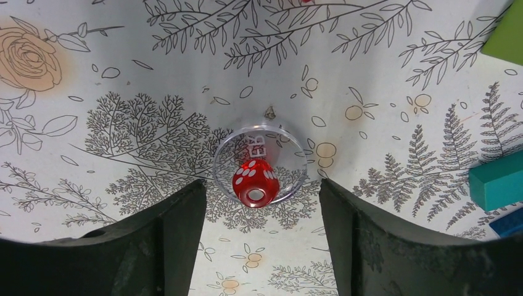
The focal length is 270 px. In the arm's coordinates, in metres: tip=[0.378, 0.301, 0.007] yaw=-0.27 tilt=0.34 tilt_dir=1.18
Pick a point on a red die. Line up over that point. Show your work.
Red die: at (255, 179)
Going straight down, the gripper lands at: (262, 183)
Gap right in the image ≈ -0.004 m
Gap up in the image ≈ 0.018 m
Image right, in the arm's axes = (cos(yaw), sin(yaw)) = (cos(-0.27), sin(-0.27)) = (0.964, -0.267)
Image up, in the arm's axes = (-sin(yaw), cos(yaw)) = (0.267, 0.964)
Move = gap right * image right + gap up * image up = -0.004 * (0.964, -0.267) + 0.018 * (0.267, 0.964) = (0.001, 0.018) m
Target = tip + move = (0.378, 0.301) + (0.001, 0.018) = (0.379, 0.319) m
Distance to move = sqrt(0.001^2 + 0.018^2) = 0.018 m
Lined up before moving (within 0.02 m)? 0.018 < 0.02, so yes
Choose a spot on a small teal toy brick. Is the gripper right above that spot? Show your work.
Small teal toy brick: at (496, 177)
Going straight down, the gripper lands at: (262, 183)
Gap right in the image ≈ 0.127 m
Gap up in the image ≈ 0.006 m
Image right, in the arm's axes = (cos(yaw), sin(yaw)) = (cos(-0.27), sin(-0.27)) = (0.964, -0.267)
Image up, in the arm's axes = (-sin(yaw), cos(yaw)) = (0.267, 0.964)
Move = gap right * image right + gap up * image up = 0.127 * (0.964, -0.267) + 0.006 * (0.267, 0.964) = (0.124, -0.028) m
Target = tip + move = (0.378, 0.301) + (0.124, -0.028) = (0.502, 0.273) m
Distance to move = sqrt(0.124^2 + (-0.028)^2) = 0.127 m
Lined up (within 0.02 m)? 0.127 >= 0.02, so no
